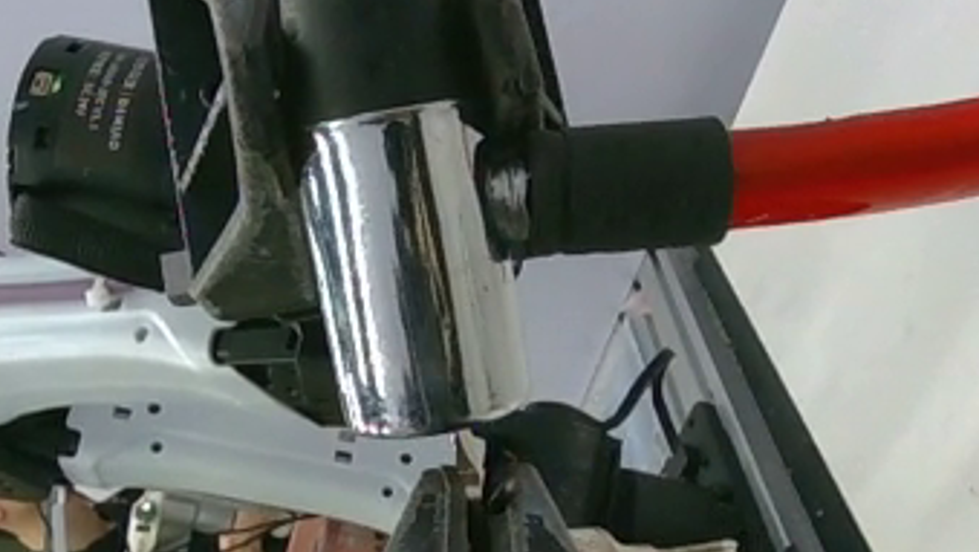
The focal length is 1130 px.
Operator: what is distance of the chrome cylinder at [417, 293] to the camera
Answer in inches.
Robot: It's about 5.2 in away.
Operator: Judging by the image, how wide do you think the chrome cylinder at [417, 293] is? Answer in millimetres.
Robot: Probably around 21 mm.
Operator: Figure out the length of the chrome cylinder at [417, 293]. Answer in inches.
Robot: About 1.5 in, I think.
